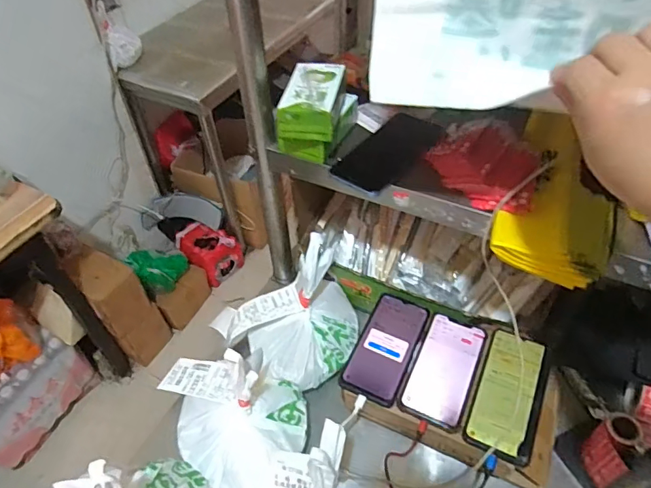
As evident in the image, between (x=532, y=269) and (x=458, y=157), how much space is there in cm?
15.6

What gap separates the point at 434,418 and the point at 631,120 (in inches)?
16.62

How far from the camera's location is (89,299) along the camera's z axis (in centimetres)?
129.7

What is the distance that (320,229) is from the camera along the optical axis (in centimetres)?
79.8

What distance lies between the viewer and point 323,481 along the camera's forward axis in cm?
45.2

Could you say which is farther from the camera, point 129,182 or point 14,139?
point 129,182

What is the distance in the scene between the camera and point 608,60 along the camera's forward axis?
29.6cm

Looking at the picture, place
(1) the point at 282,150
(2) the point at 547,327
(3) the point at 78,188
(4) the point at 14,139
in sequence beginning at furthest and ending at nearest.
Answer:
(3) the point at 78,188 → (4) the point at 14,139 → (2) the point at 547,327 → (1) the point at 282,150

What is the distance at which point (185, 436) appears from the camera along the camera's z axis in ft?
2.012

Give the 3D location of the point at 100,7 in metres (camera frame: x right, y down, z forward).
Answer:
(-0.653, -0.685, 1.316)

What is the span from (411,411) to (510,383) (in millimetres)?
128

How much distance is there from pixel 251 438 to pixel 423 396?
22.6 centimetres

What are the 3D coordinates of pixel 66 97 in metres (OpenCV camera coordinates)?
(-0.745, -0.422, 1.298)

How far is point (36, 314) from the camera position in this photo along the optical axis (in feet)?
4.364

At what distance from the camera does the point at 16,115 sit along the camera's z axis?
1220mm

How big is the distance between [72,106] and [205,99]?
387mm

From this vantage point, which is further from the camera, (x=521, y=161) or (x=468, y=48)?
(x=521, y=161)

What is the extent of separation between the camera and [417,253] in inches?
30.58

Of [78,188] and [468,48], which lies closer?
[468,48]

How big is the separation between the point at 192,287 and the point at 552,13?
164.0cm

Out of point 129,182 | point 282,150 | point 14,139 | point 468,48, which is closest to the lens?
point 468,48

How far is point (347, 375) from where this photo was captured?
0.622m

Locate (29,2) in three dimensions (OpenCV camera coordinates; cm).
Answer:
(-76.1, -61.9, 115.5)
